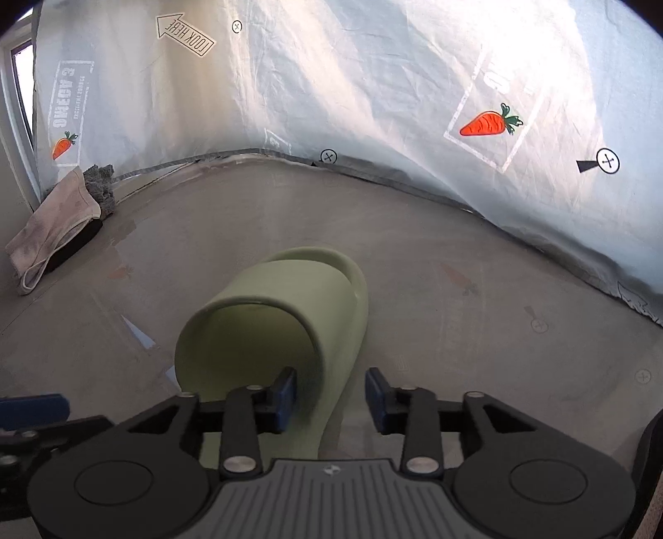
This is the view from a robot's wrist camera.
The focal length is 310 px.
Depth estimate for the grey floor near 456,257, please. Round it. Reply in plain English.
It's 29 cm away.
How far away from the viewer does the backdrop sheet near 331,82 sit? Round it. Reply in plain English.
The depth is 36 cm.
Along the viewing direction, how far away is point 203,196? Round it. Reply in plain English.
Roughly 46 cm.
